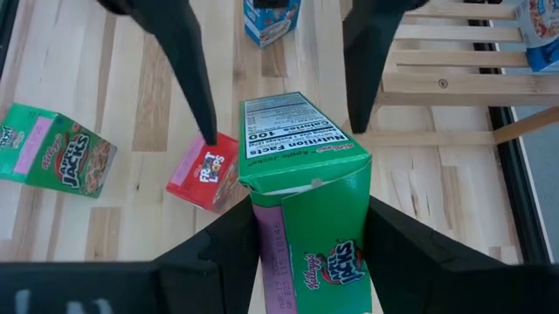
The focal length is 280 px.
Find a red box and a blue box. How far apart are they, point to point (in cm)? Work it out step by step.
Red box: at (203, 181), depth ~ 26.1 cm
Blue box: at (268, 22), depth ~ 39.3 cm
Offset in the image plane ~ 22.0 cm
Depth offset = 39.3 - 26.1 = 13.2 cm
Total distance = sqrt(offset in the image plane**2 + depth offset**2) = sqrt(22.0**2 + 13.2**2) = 25.7 cm
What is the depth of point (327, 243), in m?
0.089
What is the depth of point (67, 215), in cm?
35.5
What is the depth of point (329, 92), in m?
0.435
